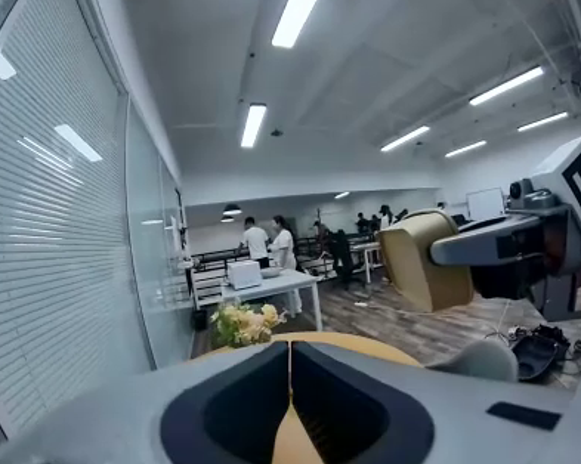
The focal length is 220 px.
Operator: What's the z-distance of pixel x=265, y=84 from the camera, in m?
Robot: Estimated at 3.276 metres.
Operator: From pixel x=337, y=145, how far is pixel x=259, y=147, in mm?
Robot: It comes to 1962 millimetres.
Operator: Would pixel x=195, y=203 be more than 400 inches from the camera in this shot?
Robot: nope
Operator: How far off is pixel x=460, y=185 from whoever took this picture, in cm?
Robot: Somewhere near 572.2 centimetres.
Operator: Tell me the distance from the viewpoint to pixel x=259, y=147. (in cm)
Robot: 477.5 centimetres, roughly.
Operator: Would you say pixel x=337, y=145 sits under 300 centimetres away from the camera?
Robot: nope
